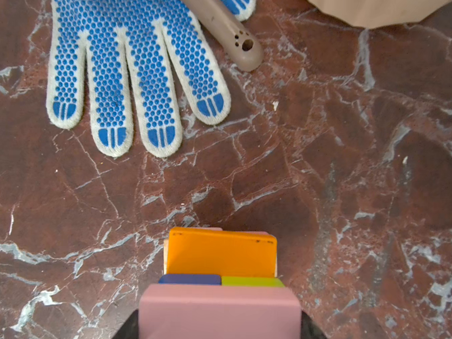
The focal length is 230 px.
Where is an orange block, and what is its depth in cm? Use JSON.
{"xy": [202, 251], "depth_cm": 12.1}
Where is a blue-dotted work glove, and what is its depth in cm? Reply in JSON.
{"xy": [113, 29], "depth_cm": 16.3}
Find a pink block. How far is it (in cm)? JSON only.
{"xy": [218, 334], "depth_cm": 8.4}
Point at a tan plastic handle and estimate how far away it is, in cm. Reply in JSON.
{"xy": [240, 44], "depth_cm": 15.7}
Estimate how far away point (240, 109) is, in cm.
16.8
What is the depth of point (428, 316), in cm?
16.4
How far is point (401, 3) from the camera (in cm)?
14.0
